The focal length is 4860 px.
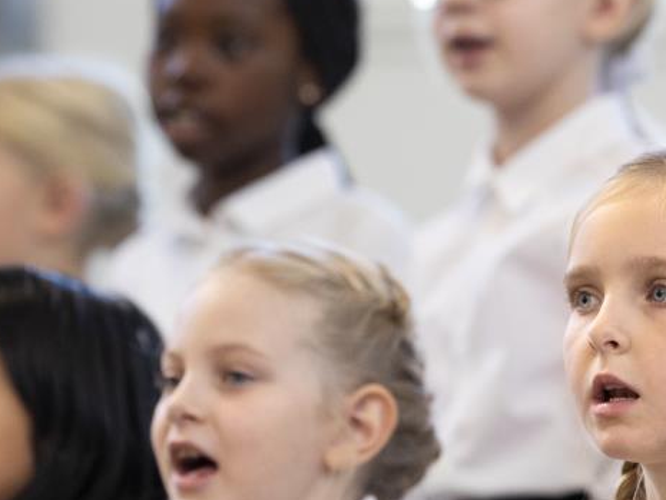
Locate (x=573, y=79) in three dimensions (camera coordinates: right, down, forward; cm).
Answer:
(31, -22, 620)

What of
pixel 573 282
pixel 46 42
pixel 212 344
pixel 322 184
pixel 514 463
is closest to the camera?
pixel 573 282

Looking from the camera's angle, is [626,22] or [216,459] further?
[626,22]

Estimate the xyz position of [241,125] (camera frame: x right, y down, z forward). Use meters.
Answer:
(-0.13, -0.18, 6.86)

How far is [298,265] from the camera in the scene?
4.89m

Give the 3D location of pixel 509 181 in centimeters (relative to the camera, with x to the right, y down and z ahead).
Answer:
(22, -9, 612)

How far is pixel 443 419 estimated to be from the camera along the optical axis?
5.90 meters

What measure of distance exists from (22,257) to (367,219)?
0.99 m

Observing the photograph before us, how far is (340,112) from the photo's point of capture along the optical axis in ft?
32.7

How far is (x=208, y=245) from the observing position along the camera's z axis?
684cm

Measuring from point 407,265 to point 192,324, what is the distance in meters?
1.75

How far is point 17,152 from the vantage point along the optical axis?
299 inches

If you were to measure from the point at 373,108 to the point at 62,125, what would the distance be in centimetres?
234

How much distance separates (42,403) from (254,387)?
69 centimetres

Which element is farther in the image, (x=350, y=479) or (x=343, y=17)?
(x=343, y=17)

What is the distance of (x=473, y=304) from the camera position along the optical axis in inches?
231

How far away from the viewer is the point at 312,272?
4883mm

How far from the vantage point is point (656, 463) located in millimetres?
3953

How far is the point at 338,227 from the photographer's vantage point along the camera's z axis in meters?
6.66

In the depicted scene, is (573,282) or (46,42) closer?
(573,282)

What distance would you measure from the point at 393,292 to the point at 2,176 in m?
2.64

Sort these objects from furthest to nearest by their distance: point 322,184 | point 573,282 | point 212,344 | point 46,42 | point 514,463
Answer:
point 46,42
point 322,184
point 514,463
point 212,344
point 573,282

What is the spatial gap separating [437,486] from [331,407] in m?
1.04
